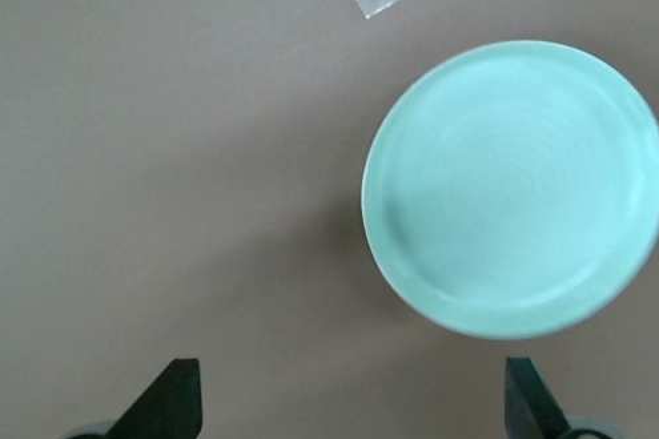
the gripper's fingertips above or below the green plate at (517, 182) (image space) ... below
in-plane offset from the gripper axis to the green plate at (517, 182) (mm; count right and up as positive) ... [+90, +44]
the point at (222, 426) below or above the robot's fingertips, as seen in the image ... below
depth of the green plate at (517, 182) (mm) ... 316
